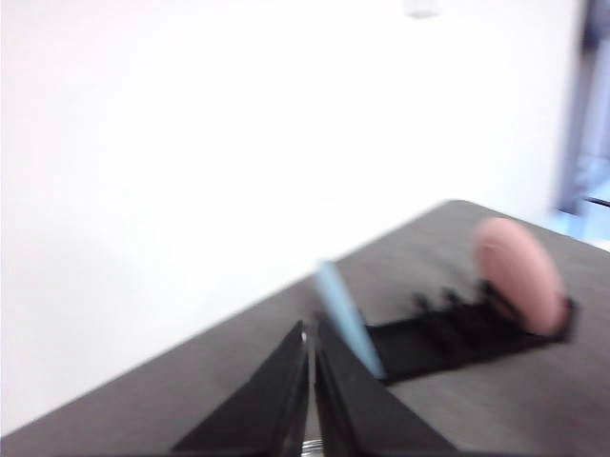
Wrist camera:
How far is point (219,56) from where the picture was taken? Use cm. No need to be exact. 67 centimetres.
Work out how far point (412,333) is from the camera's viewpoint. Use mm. 776 millimetres.
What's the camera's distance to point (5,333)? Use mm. 617 millimetres.
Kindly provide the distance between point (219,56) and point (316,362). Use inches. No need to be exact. 26 inches.
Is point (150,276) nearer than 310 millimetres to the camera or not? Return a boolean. False
